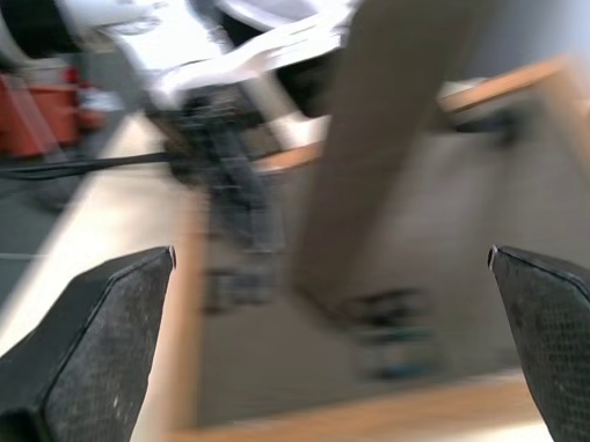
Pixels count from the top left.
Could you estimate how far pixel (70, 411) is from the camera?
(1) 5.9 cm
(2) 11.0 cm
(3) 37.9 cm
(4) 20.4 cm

(1)

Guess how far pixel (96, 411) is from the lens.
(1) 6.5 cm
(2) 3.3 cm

(1)

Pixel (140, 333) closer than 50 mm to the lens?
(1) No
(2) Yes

(1)

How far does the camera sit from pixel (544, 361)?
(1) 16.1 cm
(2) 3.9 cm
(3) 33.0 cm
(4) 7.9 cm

(4)

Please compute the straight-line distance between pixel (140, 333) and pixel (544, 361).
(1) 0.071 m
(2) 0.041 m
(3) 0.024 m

(1)

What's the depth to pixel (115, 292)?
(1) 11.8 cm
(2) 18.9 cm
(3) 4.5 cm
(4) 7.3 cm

(4)

